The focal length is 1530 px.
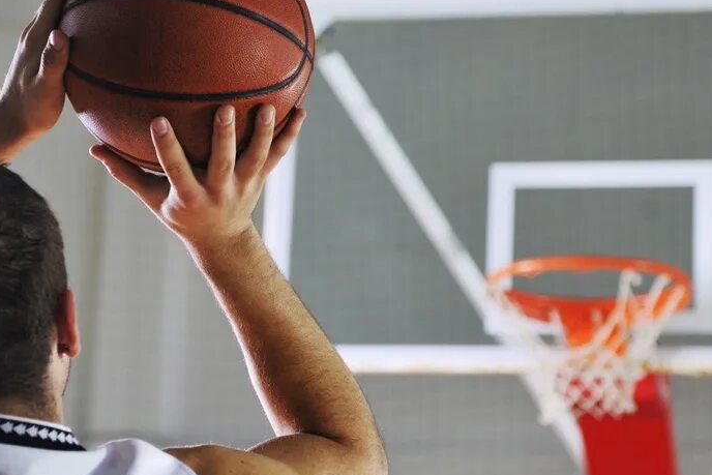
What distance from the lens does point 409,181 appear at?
228 inches

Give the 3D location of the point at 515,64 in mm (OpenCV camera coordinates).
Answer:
(644, -696, 6165)

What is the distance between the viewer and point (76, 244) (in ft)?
23.3

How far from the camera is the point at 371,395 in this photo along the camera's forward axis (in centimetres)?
682

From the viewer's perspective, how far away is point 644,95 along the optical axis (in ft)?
20.7

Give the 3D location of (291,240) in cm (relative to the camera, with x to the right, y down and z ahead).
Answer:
(-25, 1, 593)

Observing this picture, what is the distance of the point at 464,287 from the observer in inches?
237

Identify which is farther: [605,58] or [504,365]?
[605,58]

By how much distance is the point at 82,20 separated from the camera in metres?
1.68

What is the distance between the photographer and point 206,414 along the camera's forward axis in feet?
22.5

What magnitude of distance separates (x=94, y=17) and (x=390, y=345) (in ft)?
13.5

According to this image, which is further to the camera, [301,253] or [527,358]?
[301,253]

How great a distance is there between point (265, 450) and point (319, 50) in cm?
447

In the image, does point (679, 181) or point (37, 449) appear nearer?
point (37, 449)

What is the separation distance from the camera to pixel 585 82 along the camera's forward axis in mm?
6278

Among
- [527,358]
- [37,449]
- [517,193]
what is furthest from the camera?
[517,193]

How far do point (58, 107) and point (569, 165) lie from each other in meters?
4.44

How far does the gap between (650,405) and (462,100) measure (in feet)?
6.85

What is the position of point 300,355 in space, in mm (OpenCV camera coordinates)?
(-55, 117, 1518)

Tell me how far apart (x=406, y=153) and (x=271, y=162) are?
4.55 metres

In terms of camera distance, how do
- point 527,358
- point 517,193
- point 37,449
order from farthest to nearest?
point 517,193, point 527,358, point 37,449

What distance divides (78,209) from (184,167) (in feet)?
19.2

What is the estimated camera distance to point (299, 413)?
4.94 feet
